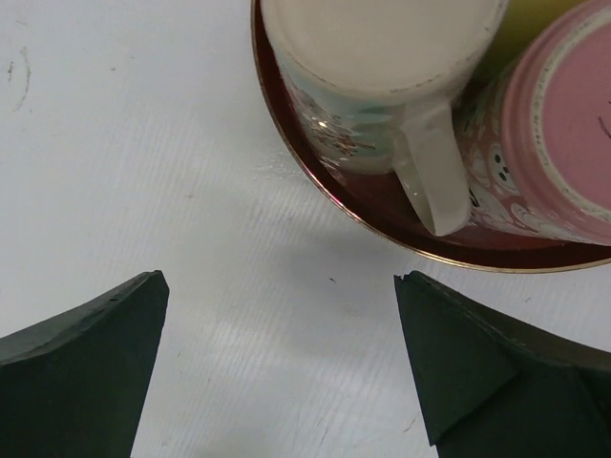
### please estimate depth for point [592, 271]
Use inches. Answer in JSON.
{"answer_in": 9.8}

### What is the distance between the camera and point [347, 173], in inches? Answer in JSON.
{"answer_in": 10.2}

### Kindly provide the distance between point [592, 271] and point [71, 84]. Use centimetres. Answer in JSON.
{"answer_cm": 36.6}

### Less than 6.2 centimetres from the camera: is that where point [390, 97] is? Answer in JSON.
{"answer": false}

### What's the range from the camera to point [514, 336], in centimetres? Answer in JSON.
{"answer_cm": 8.9}

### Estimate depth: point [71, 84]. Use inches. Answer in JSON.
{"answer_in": 11.4}

